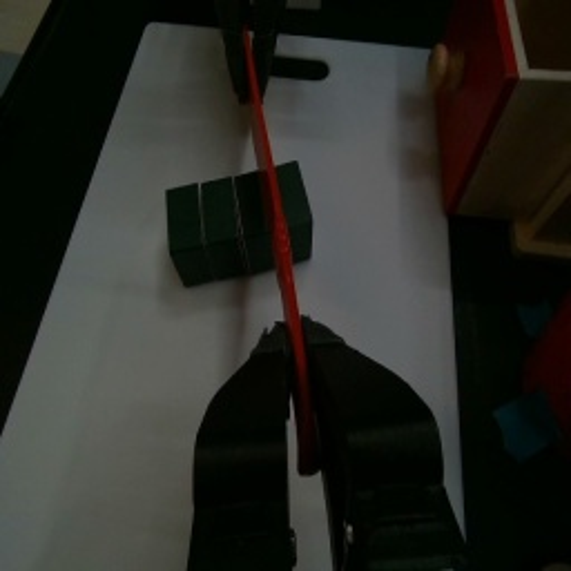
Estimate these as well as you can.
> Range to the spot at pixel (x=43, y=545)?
Roughly 19.0cm from the viewpoint.
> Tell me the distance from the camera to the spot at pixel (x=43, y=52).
The depth is 32.7cm.
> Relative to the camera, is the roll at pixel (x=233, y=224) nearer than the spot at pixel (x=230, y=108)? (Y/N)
Y
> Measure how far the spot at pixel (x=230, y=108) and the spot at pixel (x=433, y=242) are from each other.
Straight line: 18.5cm.
